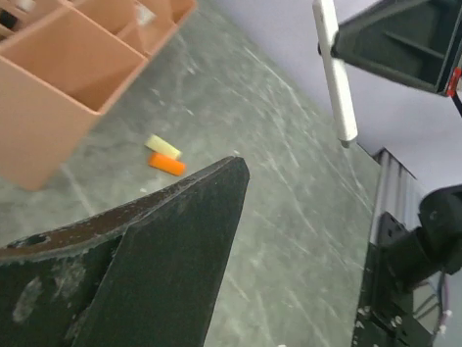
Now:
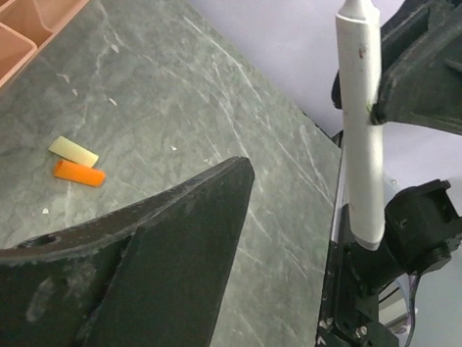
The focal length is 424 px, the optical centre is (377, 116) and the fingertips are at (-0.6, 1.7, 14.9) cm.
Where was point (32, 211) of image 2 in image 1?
[134, 189]
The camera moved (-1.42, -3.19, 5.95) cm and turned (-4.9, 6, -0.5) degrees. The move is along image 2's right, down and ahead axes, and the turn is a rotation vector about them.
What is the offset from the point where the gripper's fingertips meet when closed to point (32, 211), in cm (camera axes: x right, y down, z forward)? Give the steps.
Match in image 1: (134, 189)
Lens distortion: small
With the camera's turn undone = (134, 189) rotated by (4.9, -6, 0.5) degrees = (74, 153)
Shift in y = 153 − 211 = -58 px
Pixels from centre = 153 − 116 = 37 px
Depth = (focal length × move down − pixels from centre × move ahead) ÷ shift = (424 × (-3.19) − 37 × 5.95) ÷ (-58) = (-1352.56 − 220.15) ÷ (-58) = -1572.71 ÷ (-58) = 27.1 cm
Right of the camera ≈ -22.4 cm
Down from the camera ≈ 6.1 cm
Offset = (right, down, depth) − fingertips = (-22.4, 6.1, 27.1) − (-0.6, 1.7, 14.9) = (-21.8, 4.4, 12.2) cm
If I closed now, would that point be between the fingertips? no
